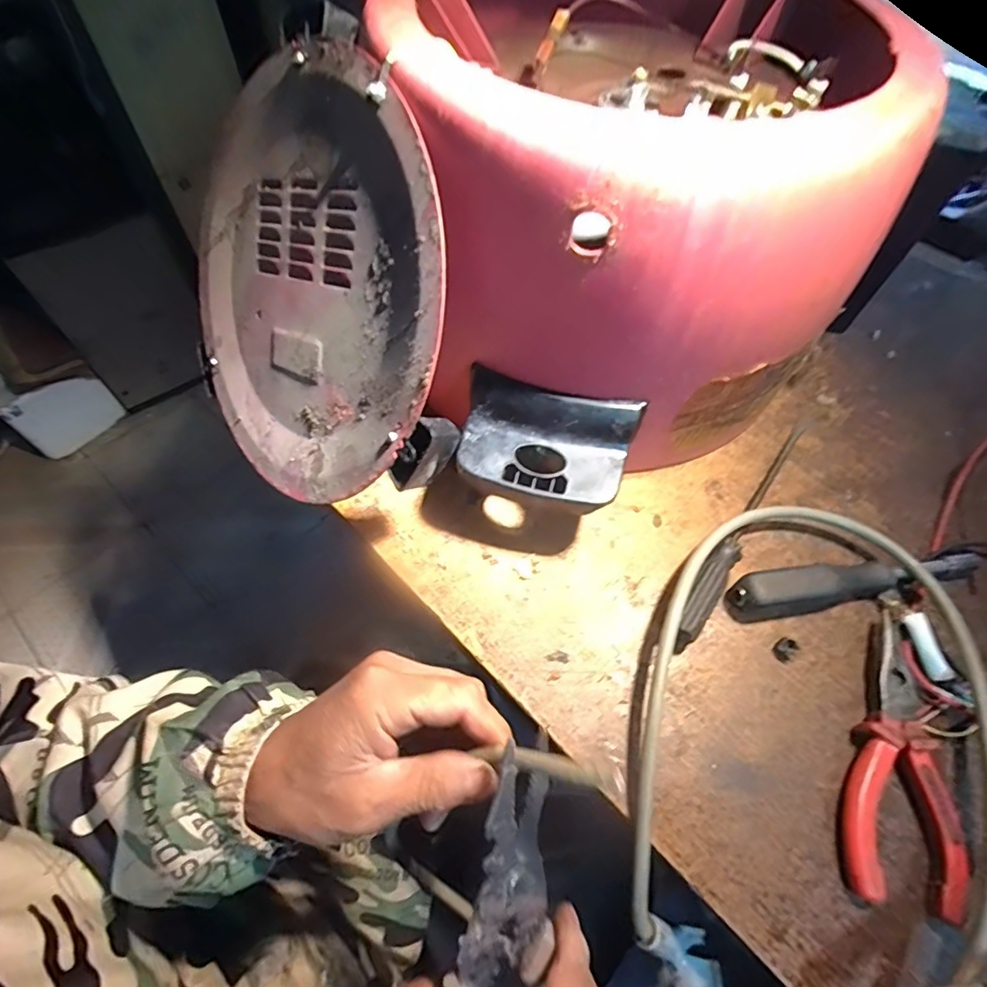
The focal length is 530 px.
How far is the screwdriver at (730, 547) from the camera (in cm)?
35.4
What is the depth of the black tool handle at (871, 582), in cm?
33.4
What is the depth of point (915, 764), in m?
0.273
